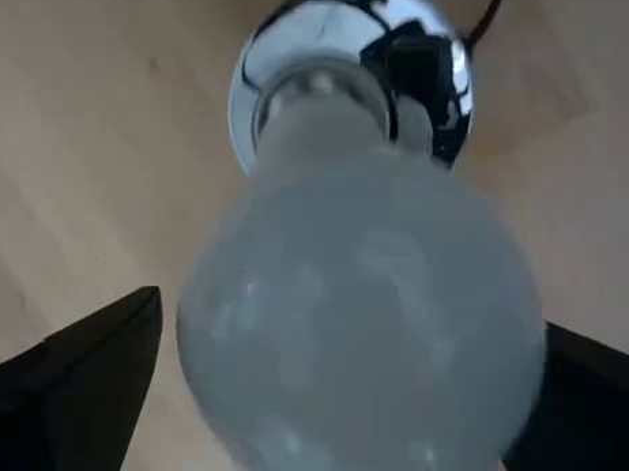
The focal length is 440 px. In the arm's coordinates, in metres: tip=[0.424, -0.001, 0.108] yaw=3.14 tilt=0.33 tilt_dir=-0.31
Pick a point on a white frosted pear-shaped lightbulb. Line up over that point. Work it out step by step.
White frosted pear-shaped lightbulb: at (360, 323)
Going straight down, the gripper lands at: (353, 220)
Error right in the picture ≈ 0.018 m
Error up in the picture ≈ 0.019 m, after correcting for the viewing angle (in raw pixels, the point is below the landing spot)
Picture right, in the arm's axes = (cos(yaw), sin(yaw)) = (cos(3.14), sin(3.14)) = (-1.000, 0.002)
Picture up, in the arm's axes = (-sin(yaw), cos(yaw)) = (-0.002, -1.000)
Move = error right × picture right + error up × picture up = 0.018 × (-1.000, 0.002) + 0.019 × (-0.002, -1.000) = (-0.018, -0.019) m
Target = tip + move = (0.424, -0.001) + (-0.018, -0.019) = (0.406, -0.020) m
Distance to move = √((-0.018)² + (-0.019)²) = 0.026 m
Lined up before the move (within 0.02 m)? 0.026 ≥ 0.02, so no
